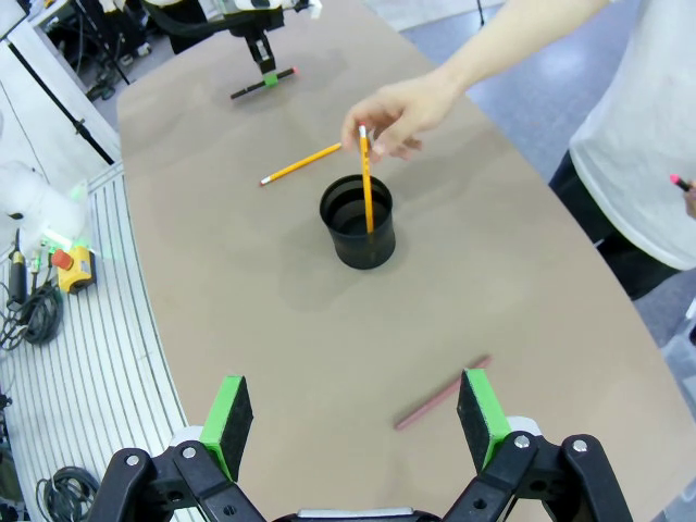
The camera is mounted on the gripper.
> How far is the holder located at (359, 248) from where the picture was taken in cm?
approx. 46.0 centimeters
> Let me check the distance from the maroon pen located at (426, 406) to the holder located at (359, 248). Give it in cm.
approx. 20.1 centimeters
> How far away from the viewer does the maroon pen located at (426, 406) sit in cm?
approx. 43.5 centimeters
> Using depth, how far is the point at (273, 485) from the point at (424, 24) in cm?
approx. 248.8 centimeters
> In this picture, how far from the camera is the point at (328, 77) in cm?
approx. 66.3 centimeters
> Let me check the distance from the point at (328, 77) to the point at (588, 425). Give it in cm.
approx. 69.0 centimeters
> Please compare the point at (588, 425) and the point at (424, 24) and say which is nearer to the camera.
the point at (588, 425)
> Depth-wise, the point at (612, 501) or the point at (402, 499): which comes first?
the point at (612, 501)
